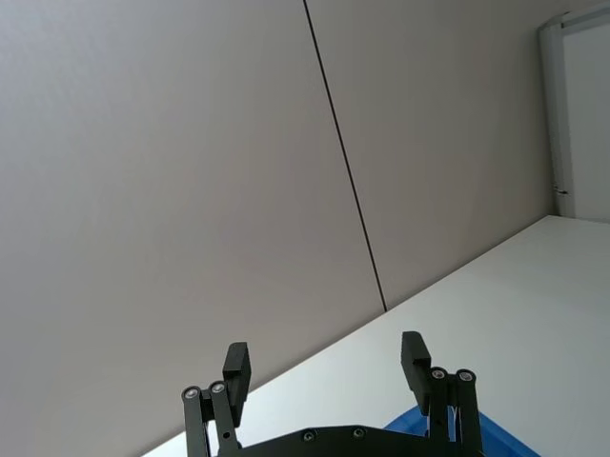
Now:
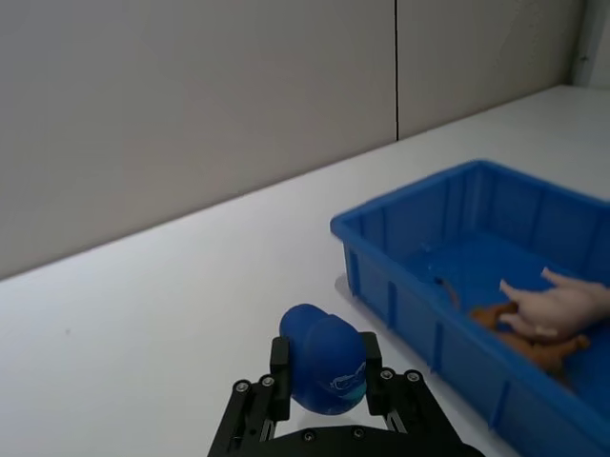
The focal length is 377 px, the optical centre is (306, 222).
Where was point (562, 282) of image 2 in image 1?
out of view
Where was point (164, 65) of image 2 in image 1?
[137, 307]
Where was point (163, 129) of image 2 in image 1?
[141, 362]
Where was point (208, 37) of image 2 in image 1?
[177, 273]
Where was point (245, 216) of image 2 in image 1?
hidden
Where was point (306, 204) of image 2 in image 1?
[287, 420]
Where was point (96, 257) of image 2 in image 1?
out of view
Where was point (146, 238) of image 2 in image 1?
out of view
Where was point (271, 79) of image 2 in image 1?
[243, 291]
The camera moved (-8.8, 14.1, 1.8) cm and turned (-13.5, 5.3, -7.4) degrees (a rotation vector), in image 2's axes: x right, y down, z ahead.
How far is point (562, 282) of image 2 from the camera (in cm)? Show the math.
In image 1: out of view, so can't triangulate
Depth by eye ≈ 26.2 cm
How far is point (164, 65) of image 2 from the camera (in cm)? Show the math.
In image 1: (137, 307)
Lens distortion: small
Without the rotation = (137, 307) rotated by (13.5, -5.3, 7.4) degrees = (93, 194)
Disparity in y = 194 - 65 = 129 px
Pixels from centre = 194 - 222 = -28 px
Depth = (focal length * move down - pixels from centre * move ahead) / disparity = (377 * 14.1 - (-28) * 1.8) / 129 = (5315.7 - (-50.4)) / 129 = 5366.1 / 129 = 41.6 cm
